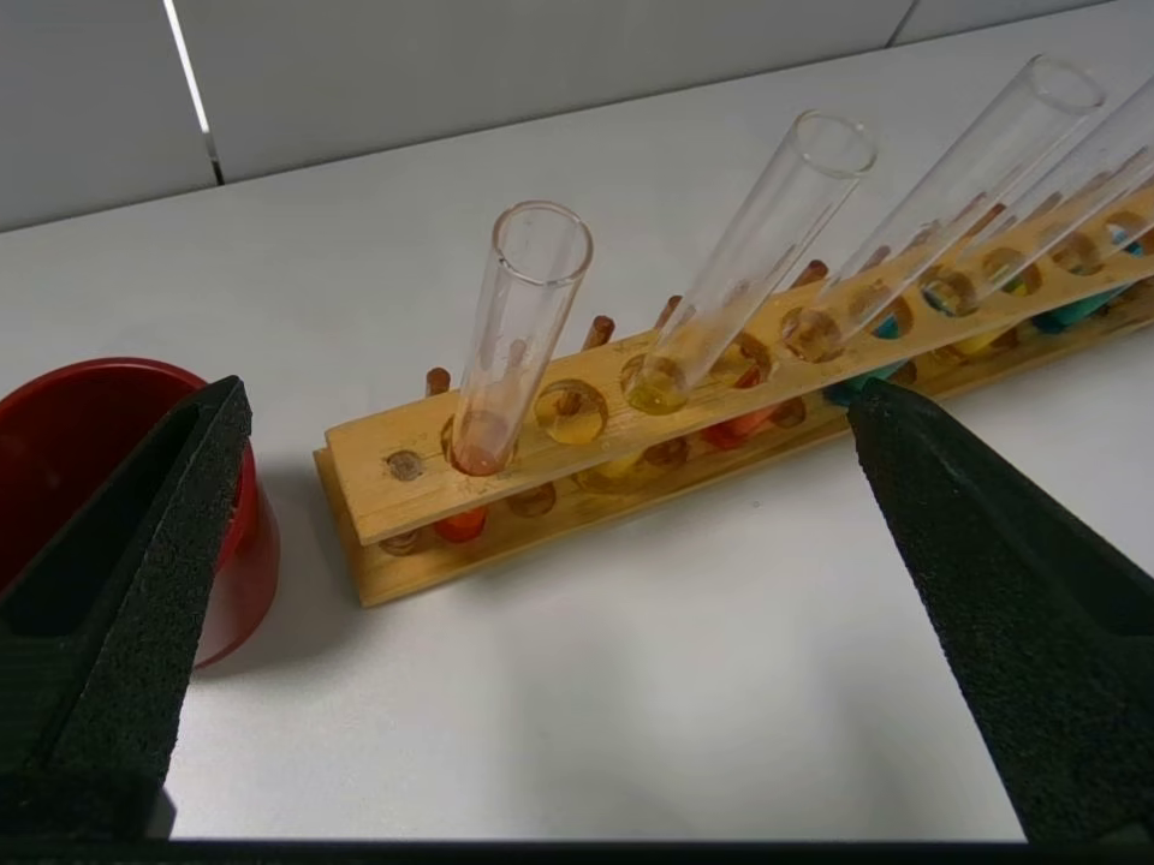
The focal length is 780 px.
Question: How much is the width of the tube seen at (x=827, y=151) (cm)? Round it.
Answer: 2 cm

